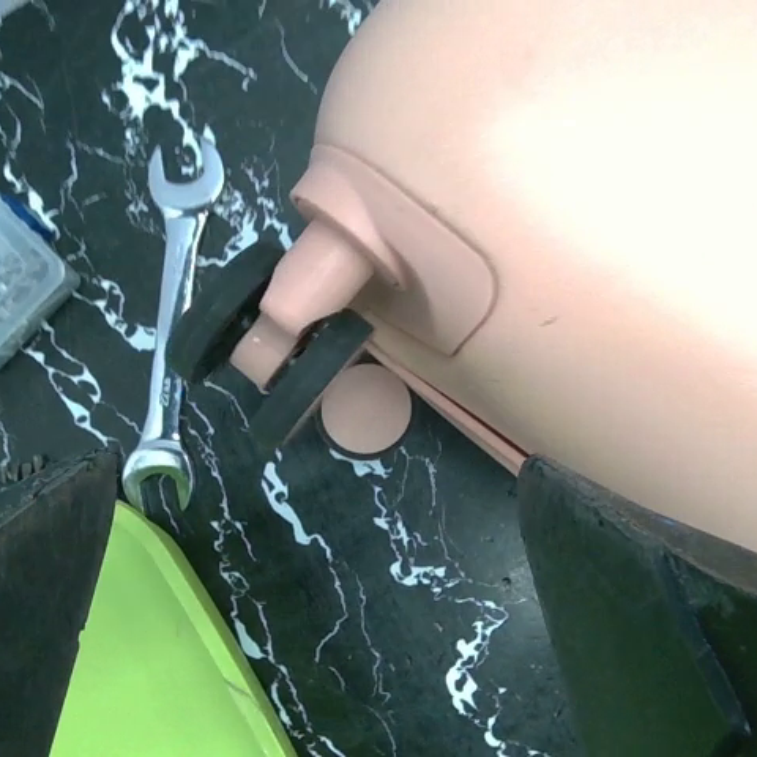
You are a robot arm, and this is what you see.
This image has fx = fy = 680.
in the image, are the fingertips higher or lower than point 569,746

higher

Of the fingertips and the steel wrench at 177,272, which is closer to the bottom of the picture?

the fingertips

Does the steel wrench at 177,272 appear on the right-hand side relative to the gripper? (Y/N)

N

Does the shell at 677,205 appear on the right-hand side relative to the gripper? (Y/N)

Y

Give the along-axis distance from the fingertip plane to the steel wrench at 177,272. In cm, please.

23.2 centimeters

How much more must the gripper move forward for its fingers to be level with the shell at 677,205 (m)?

0.054 meters

